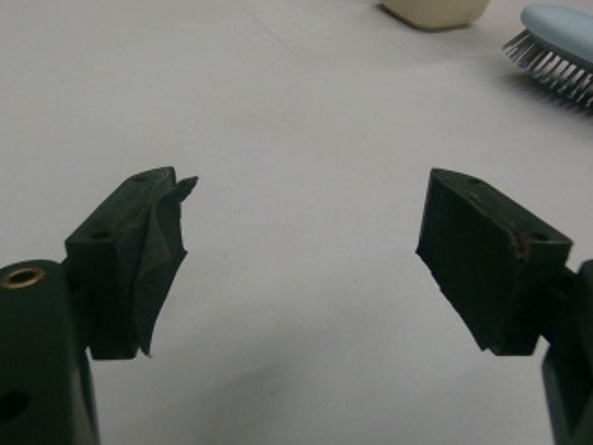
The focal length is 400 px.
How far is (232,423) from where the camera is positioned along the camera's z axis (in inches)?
4.65

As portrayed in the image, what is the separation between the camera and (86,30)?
281 mm

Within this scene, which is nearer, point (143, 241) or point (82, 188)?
point (143, 241)

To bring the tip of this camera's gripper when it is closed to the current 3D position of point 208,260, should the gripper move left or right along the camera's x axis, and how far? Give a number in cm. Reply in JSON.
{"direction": "left", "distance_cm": 3.6}

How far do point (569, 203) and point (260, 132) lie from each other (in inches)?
6.57

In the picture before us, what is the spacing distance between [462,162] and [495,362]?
0.118 m

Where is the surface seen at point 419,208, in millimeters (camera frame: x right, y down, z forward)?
(59, -7, 195)

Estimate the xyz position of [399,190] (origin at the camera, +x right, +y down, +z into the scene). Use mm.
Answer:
(51, -16, 202)

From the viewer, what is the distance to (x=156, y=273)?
92mm

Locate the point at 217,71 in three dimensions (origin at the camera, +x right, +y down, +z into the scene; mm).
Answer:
(-52, -99, 262)

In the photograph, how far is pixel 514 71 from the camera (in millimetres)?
319

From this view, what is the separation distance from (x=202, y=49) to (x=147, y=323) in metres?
0.245

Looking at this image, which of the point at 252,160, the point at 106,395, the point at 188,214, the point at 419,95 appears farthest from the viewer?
the point at 419,95

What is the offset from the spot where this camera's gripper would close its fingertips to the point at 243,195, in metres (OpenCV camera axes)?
(-0.025, -0.008, 0.077)

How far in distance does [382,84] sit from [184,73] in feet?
0.435

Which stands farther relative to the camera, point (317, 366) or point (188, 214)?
point (188, 214)

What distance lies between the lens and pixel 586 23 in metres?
0.289

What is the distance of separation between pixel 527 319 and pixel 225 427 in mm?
86

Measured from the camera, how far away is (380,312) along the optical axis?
15.2cm

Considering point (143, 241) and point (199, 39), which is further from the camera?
point (199, 39)

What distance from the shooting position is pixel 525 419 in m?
0.131

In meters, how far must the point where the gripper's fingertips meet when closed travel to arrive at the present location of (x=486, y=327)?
0.052

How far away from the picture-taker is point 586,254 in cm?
18.8

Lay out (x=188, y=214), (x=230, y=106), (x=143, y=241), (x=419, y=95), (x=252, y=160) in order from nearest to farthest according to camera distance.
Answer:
(x=143, y=241) → (x=188, y=214) → (x=252, y=160) → (x=230, y=106) → (x=419, y=95)

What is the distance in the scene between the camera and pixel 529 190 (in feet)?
0.707

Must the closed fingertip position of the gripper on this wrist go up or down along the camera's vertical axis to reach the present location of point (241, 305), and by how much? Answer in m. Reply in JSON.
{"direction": "down", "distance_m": 0.034}

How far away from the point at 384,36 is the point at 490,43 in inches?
3.77
